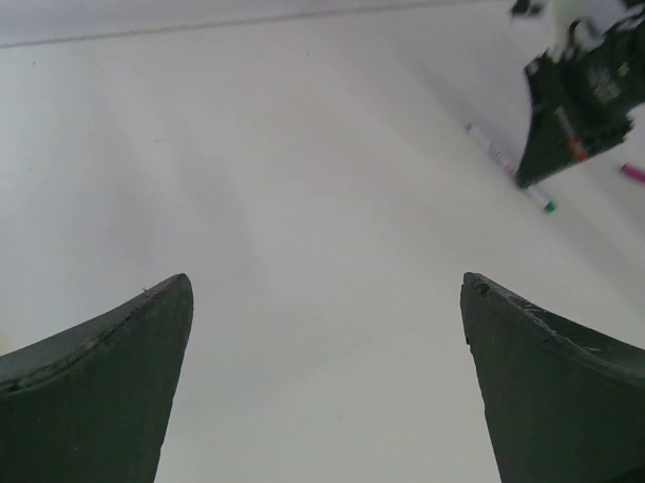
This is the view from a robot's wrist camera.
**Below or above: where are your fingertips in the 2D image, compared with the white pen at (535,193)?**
below

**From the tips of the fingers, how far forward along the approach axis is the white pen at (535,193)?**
24.4 centimeters

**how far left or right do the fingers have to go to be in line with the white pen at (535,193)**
21.2 centimeters right

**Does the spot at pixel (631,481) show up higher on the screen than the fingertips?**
no

